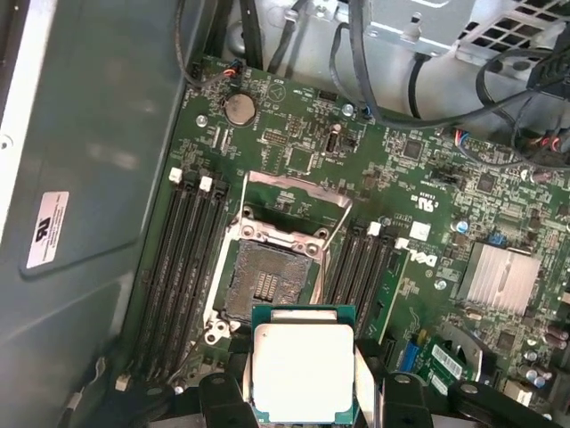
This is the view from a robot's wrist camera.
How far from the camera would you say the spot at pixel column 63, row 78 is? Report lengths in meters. 0.122m
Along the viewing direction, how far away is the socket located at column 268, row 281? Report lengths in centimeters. 25.0cm
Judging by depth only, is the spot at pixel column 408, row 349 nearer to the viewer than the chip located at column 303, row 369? no
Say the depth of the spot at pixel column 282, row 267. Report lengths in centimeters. 25.0cm
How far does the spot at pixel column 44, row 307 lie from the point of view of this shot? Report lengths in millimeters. 155mm
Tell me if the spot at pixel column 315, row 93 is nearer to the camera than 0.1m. no
